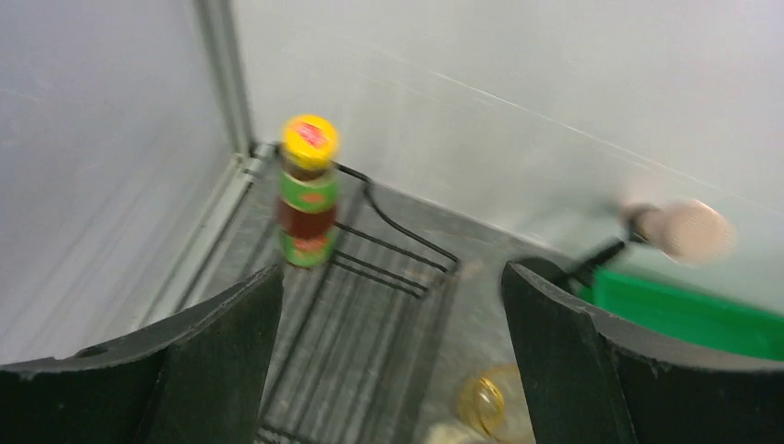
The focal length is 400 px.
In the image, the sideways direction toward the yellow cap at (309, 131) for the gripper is left.
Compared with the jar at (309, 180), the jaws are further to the right in the image.
